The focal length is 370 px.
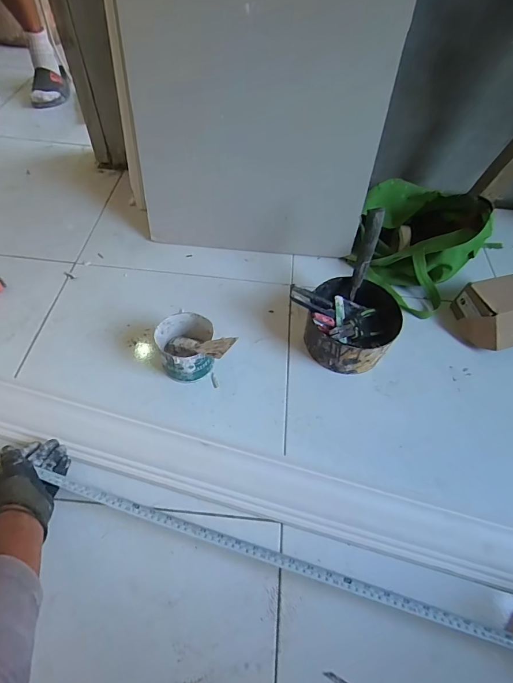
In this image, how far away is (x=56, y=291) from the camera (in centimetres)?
80.4

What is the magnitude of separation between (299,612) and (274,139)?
33.47 inches

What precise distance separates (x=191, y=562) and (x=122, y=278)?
591 millimetres

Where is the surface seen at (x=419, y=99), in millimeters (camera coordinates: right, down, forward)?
(410, -611, 934)

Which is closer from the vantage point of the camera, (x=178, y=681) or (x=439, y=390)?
(x=178, y=681)

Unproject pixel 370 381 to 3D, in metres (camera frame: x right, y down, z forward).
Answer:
(0.221, 0.077, 0.716)

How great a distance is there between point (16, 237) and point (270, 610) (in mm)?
927

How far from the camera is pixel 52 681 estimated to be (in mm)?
448

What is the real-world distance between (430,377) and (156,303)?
23.22 inches

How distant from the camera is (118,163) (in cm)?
107.9

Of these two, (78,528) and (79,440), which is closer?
(78,528)

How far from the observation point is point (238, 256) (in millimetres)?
893

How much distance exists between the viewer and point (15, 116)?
123.7 cm

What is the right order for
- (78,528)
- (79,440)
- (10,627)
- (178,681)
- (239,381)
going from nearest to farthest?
(10,627) → (178,681) → (78,528) → (79,440) → (239,381)

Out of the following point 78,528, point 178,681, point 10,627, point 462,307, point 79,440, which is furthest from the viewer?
point 462,307

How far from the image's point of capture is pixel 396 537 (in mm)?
560

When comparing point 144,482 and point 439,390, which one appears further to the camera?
point 439,390

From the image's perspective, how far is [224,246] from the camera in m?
0.904

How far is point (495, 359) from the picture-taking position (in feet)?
2.540

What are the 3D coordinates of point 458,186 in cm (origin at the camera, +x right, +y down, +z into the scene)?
(53.3, -41.0, 97.8)

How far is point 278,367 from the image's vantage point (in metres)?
0.724

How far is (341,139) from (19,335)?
0.757m

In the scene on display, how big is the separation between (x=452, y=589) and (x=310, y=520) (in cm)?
21.8
